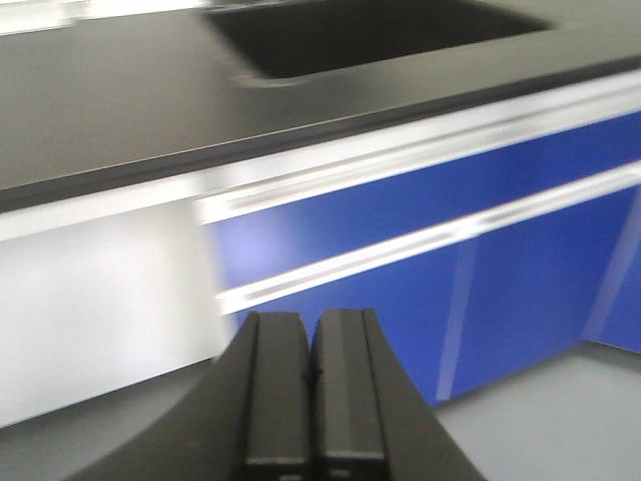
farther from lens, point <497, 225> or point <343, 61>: Point <343, 61>.
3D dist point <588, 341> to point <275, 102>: 104 centimetres.
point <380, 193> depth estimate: 62 centimetres.
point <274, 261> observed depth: 62 centimetres.
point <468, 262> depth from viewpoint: 77 centimetres.
